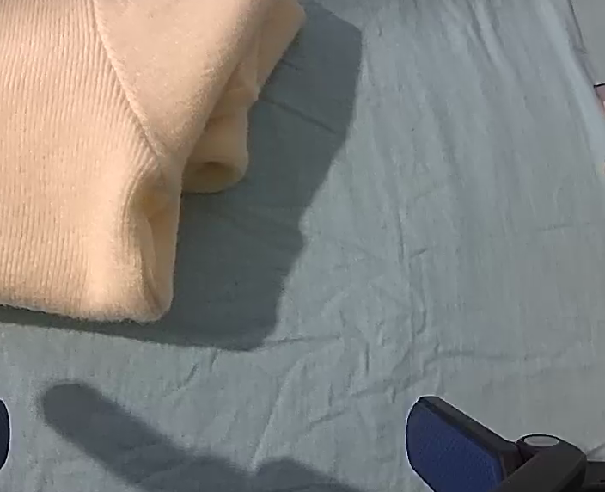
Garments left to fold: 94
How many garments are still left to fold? 94 garments
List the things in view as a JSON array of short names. ["folded cream knit garment", "pale blue-green cloth", "gripper fingers"]
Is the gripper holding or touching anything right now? The gripper doesn't appear to be holding anything.
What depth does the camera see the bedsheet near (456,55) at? 32.7 centimetres
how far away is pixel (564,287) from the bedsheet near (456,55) 13.5 centimetres
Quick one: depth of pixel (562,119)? 32.4 centimetres
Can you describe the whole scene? A folded, cream-coloured ribbed knit garment lies on a wrinkled, pale blue-green cloth, casting a dark shadow to its right. Parts of a dark gripper with a blue pad show at the bottom of the picture, and a shadow also falls across the cloth at the lower left.
